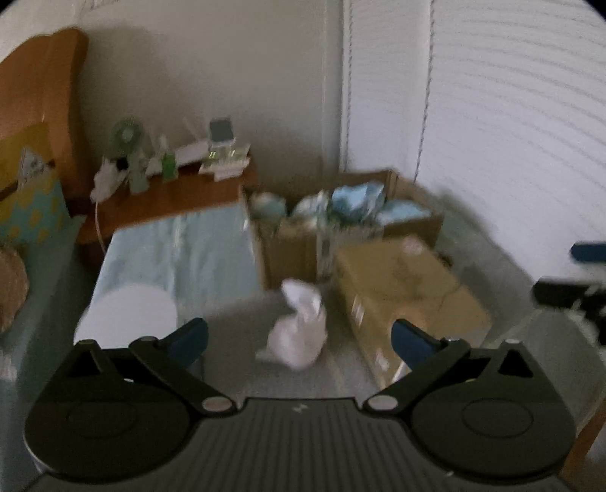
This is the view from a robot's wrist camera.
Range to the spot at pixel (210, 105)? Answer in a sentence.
The camera is 78 cm from the spot at pixel (210, 105).
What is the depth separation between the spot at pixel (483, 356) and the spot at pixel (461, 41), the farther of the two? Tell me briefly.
Something like 23 cm.
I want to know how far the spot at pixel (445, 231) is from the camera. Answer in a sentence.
The depth is 37 cm.
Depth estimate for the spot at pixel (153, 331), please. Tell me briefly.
Approximately 17 cm.
